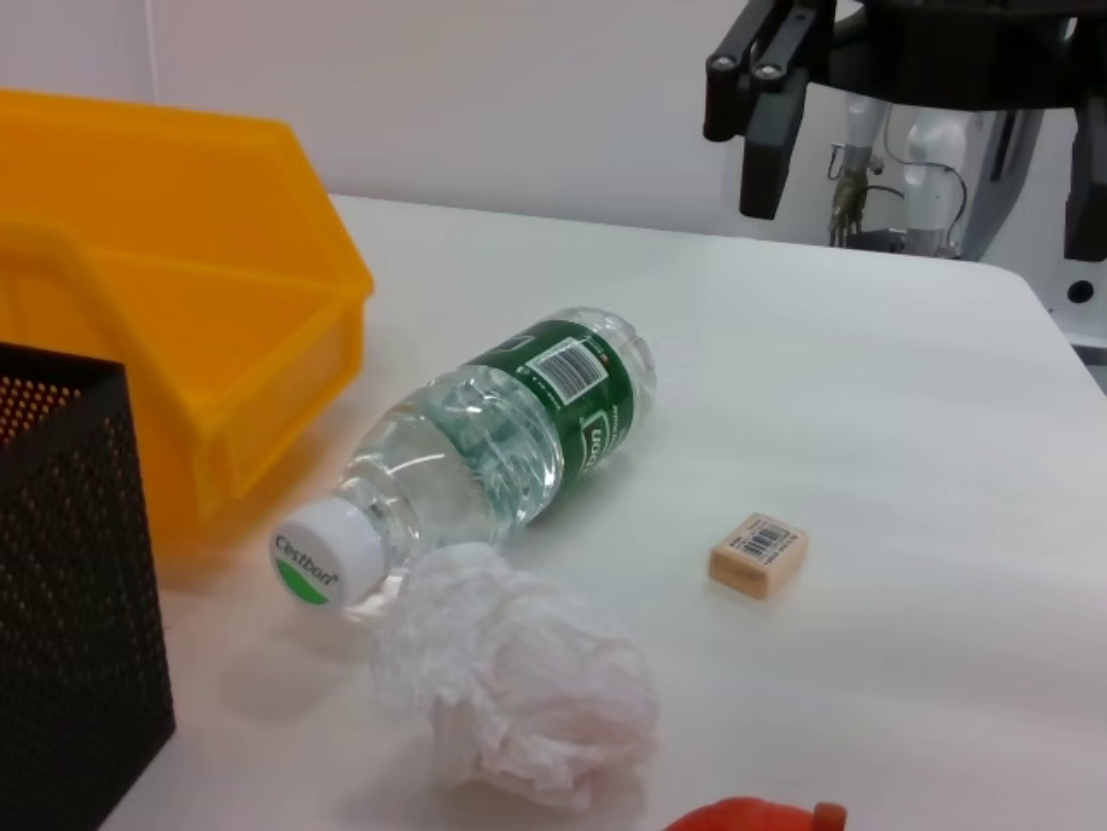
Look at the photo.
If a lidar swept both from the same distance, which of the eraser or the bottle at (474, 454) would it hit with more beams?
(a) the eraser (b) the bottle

b

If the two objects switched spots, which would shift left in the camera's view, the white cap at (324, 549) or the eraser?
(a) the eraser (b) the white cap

a

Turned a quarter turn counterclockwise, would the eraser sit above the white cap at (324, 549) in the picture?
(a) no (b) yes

b

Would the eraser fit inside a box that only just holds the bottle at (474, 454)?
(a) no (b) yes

b

